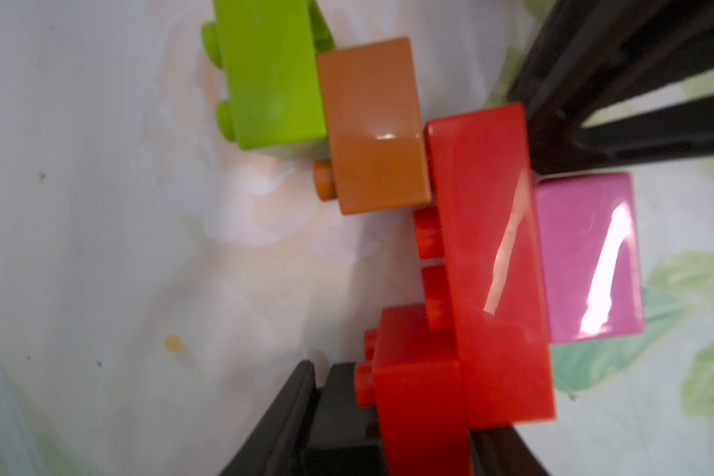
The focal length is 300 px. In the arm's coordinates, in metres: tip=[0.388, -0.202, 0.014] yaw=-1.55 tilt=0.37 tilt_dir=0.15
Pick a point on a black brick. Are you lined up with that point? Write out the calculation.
Black brick: pixel (339, 418)
Spot straight below the gripper: (387, 378)
Gap right in the image ≈ -0.012 m
Gap up in the image ≈ 0.001 m
Image right, in the arm's axes = (cos(yaw), sin(yaw)) = (cos(-1.55), sin(-1.55)) = (0.021, -1.000)
Image up, in the arm's axes = (-sin(yaw), cos(yaw)) = (1.000, 0.021)
Move = gap right × image right + gap up × image up = -0.012 × (0.021, -1.000) + 0.001 × (1.000, 0.021) = (0.001, 0.012) m
New position = tip + move = (0.388, -0.202) + (0.001, 0.012) = (0.389, -0.190) m
Length of the move = √(0.001² + 0.012²) = 0.012 m
Lined up (within 0.02 m)? 0.012 < 0.02, so yes
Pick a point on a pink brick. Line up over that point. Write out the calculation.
Pink brick: pixel (587, 257)
Spot straight below the gripper: (387, 378)
Gap right in the image ≈ 0.047 m
Gap up in the image ≈ 0.042 m
Image right, in the arm's axes = (cos(yaw), sin(yaw)) = (cos(-1.55), sin(-1.55)) = (0.021, -1.000)
Image up, in the arm's axes = (-sin(yaw), cos(yaw)) = (1.000, 0.021)
Move = gap right × image right + gap up × image up = 0.047 × (0.021, -1.000) + 0.042 × (1.000, 0.021) = (0.043, -0.046) m
New position = tip + move = (0.388, -0.202) + (0.043, -0.046) = (0.431, -0.248) m
Length of the move = √(0.043² + (-0.046)²) = 0.063 m
Lined up already (within 0.02 m)? 0.063 ≥ 0.02, so no
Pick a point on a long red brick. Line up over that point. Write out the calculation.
Long red brick: pixel (490, 321)
Spot straight below the gripper: (387, 378)
Gap right in the image ≈ 0.025 m
Gap up in the image ≈ 0.029 m
Image right, in the arm's axes = (cos(yaw), sin(yaw)) = (cos(-1.55), sin(-1.55)) = (0.021, -1.000)
Image up, in the arm's axes = (-sin(yaw), cos(yaw)) = (1.000, 0.021)
Move = gap right × image right + gap up × image up = 0.025 × (0.021, -1.000) + 0.029 × (1.000, 0.021) = (0.030, -0.024) m
New position = tip + move = (0.388, -0.202) + (0.030, -0.024) = (0.418, -0.226) m
Length of the move = √(0.030² + (-0.024)²) = 0.038 m
Lined up already (within 0.02 m)? 0.038 ≥ 0.02, so no
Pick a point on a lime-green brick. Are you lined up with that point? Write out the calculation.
Lime-green brick: pixel (270, 60)
Spot straight below the gripper: (387, 378)
Gap right in the image ≈ -0.025 m
Gap up in the image ≈ 0.085 m
Image right, in the arm's axes = (cos(yaw), sin(yaw)) = (cos(-1.55), sin(-1.55)) = (0.021, -1.000)
Image up, in the arm's axes = (-sin(yaw), cos(yaw)) = (1.000, 0.021)
Move = gap right × image right + gap up × image up = -0.025 × (0.021, -1.000) + 0.085 × (1.000, 0.021) = (0.084, 0.027) m
New position = tip + move = (0.388, -0.202) + (0.084, 0.027) = (0.472, -0.175) m
Length of the move = √(0.084² + 0.027²) = 0.088 m
Lined up (within 0.02 m)? 0.088 ≥ 0.02, so no
